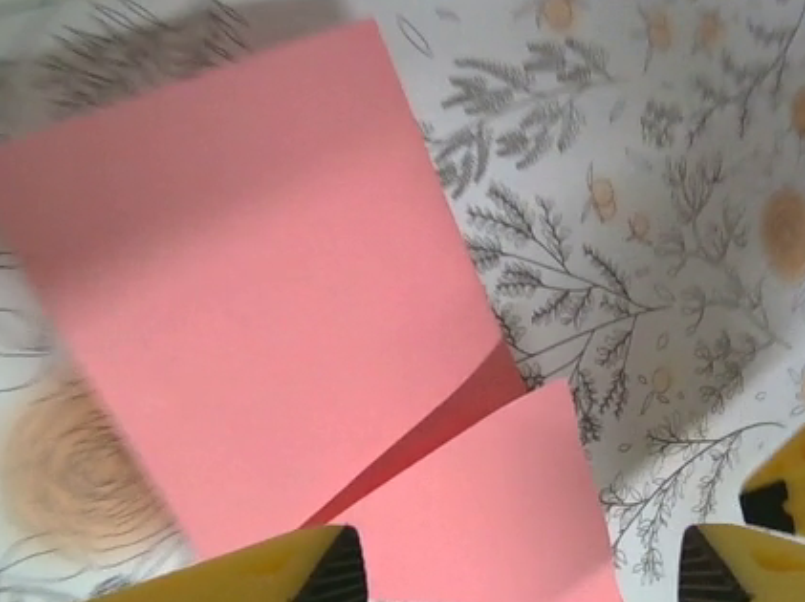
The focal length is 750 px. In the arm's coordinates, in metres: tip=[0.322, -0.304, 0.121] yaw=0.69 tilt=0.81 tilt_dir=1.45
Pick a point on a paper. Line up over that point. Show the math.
Paper: pixel (236, 237)
Spot straight below the gripper: (257, 460)
Offset right in the image ≈ -0.006 m
Offset up in the image ≈ 0.052 m
Image right, in the arm's axes = (cos(yaw), sin(yaw)) = (cos(0.69), sin(0.69)) = (0.771, 0.637)
Image up, in the arm's axes = (-sin(yaw), cos(yaw)) = (-0.637, 0.771)
Move = offset right × image right + offset up × image up = -0.006 × (0.771, 0.637) + 0.052 × (-0.637, 0.771) = (-0.038, 0.036) m
Target = tip + move = (0.322, -0.304) + (-0.038, 0.036) = (0.284, -0.268) m
Distance to move = √((-0.038)² + 0.036²) = 0.052 m
Lined up already (within 0.02 m)? 0.052 ≥ 0.02, so no
